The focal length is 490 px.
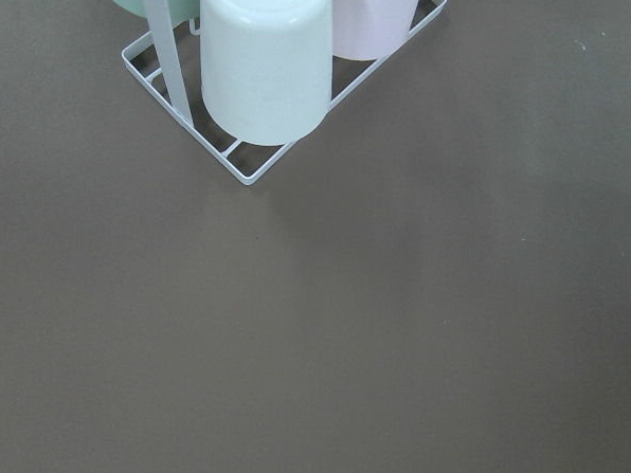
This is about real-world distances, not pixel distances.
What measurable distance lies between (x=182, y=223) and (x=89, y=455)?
158mm

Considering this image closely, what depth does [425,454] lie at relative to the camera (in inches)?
13.02

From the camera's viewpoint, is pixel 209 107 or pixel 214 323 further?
pixel 214 323

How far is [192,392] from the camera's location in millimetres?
318

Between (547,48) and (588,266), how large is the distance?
0.612 feet

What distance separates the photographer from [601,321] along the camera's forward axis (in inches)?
14.63

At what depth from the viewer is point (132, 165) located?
34.5 centimetres

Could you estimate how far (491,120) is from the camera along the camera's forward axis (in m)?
0.40

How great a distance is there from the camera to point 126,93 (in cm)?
35.6

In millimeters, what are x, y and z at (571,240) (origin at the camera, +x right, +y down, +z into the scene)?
(197, 3, 383)

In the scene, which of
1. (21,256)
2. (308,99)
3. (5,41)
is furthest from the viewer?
(5,41)

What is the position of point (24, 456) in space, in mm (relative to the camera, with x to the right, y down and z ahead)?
(-178, 135, 295)

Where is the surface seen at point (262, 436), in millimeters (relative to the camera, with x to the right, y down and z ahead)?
(-35, 130, 318)

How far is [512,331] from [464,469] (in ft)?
0.33

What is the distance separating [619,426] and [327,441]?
0.703 ft

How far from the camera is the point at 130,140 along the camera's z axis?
0.35m

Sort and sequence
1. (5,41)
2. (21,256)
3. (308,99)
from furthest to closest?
(5,41), (21,256), (308,99)

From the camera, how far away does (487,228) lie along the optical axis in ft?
1.23

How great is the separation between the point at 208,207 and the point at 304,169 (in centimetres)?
7.5

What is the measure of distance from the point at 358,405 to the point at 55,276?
0.718 ft

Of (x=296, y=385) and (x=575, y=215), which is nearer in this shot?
(x=296, y=385)

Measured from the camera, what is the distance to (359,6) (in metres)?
0.27

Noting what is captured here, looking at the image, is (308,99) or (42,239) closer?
(308,99)
